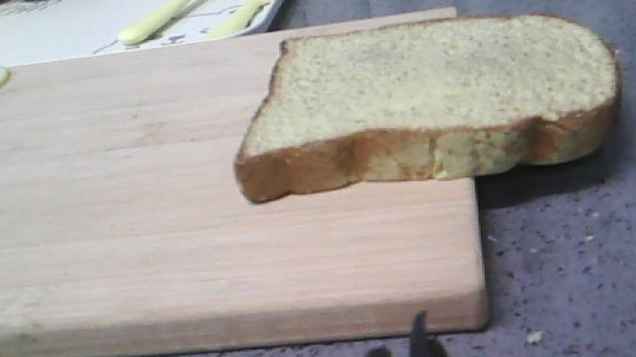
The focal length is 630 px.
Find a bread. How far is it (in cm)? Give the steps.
Location: (431, 92)
Edge pixels: (252, 122), (619, 78)
Size in the image = sqrt((619 - 252)^2 + (122 - 78)^2) = 370 px
Real size: about 13.9 cm
Distance = focal length * real size / size in the image = 630 * 13.9 / 370 = 23.7 cm
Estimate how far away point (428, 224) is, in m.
0.205
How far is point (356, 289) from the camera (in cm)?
18.5
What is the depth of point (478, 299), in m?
0.181
